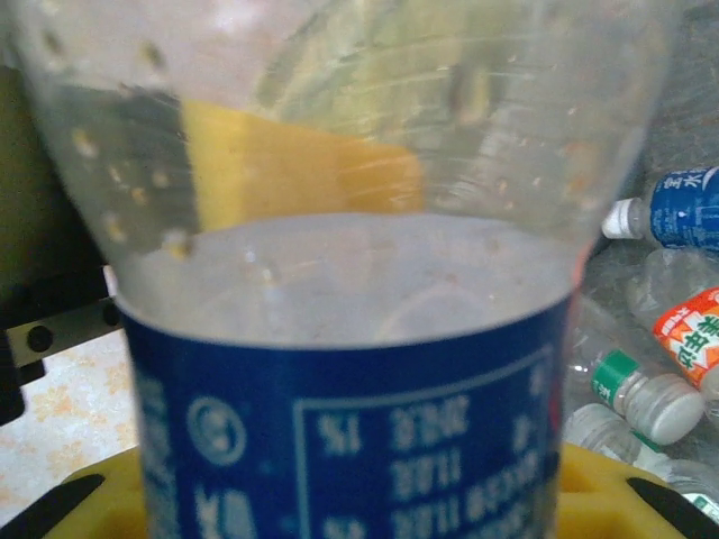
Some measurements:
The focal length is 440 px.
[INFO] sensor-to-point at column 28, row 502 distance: 62.9 centimeters
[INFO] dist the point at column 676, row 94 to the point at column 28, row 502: 95.3 centimeters
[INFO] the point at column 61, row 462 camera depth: 64.8 centimeters
